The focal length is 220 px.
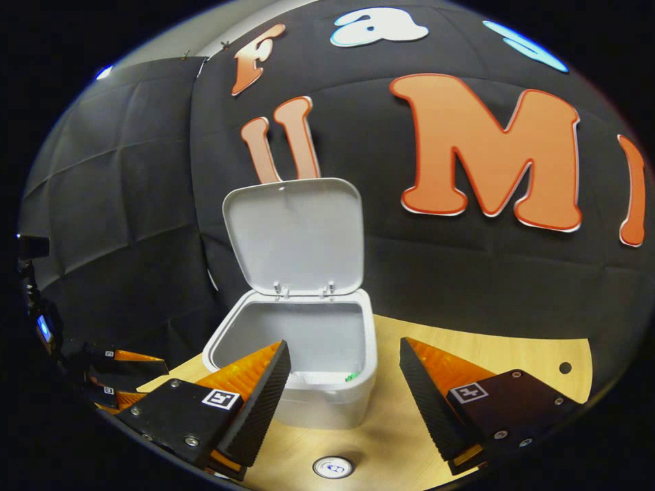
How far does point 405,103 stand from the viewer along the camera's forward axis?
300 millimetres

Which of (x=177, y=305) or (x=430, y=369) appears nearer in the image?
(x=430, y=369)

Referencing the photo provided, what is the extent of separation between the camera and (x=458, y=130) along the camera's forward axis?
273 mm

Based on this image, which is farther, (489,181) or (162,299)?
(162,299)

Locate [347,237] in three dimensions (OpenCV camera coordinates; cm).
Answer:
(2.5, -1.1, 27.4)

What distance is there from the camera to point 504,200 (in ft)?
0.903

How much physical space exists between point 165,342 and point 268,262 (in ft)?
2.748

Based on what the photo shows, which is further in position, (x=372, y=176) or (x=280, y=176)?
(x=280, y=176)

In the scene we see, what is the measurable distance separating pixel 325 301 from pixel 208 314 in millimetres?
836

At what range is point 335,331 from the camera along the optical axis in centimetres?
34.8

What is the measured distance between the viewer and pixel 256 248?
0.930 ft

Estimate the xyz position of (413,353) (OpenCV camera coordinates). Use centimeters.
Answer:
(5.2, 7.5, 11.2)

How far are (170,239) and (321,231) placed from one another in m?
0.741

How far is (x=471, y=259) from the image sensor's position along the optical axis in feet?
1.176

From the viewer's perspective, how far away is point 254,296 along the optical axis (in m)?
0.326

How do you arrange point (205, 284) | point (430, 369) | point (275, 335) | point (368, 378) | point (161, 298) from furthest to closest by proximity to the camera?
point (205, 284), point (161, 298), point (275, 335), point (368, 378), point (430, 369)

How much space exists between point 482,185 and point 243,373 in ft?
1.369

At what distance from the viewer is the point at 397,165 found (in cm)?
36.8

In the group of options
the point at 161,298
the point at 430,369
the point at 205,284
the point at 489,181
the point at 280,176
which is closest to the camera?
the point at 430,369

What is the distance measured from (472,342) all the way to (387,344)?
0.763 ft

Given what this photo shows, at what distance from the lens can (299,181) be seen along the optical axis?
0.229m

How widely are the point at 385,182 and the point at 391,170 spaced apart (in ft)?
0.099

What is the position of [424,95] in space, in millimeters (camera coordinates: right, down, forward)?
(168, -306, 273)
